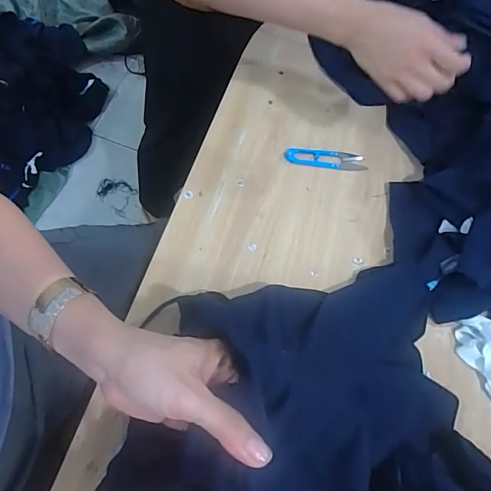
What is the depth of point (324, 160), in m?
0.61
